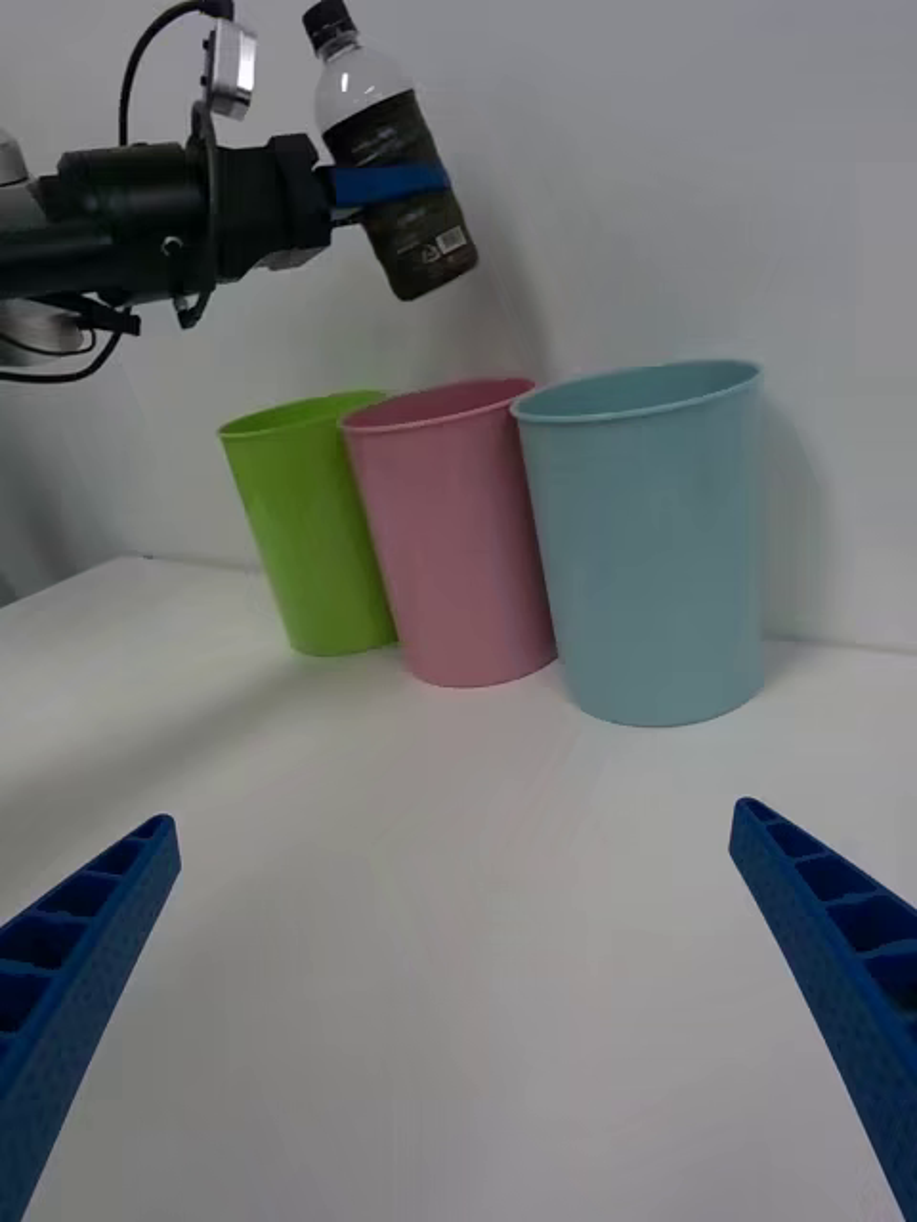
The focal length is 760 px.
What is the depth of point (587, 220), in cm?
50.2
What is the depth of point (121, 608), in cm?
88.2
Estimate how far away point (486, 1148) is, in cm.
27.3
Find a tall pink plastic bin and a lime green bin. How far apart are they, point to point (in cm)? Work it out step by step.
Tall pink plastic bin: at (461, 537), depth ≈ 51.3 cm
Lime green bin: at (316, 520), depth ≈ 61.1 cm
Offset across the image ≈ 11.9 cm
Depth offset = 61.1 − 51.3 = 9.8 cm
Total distance = √(offset across the image² + depth offset²) = √(11.9² + 9.8²) = 15.4 cm
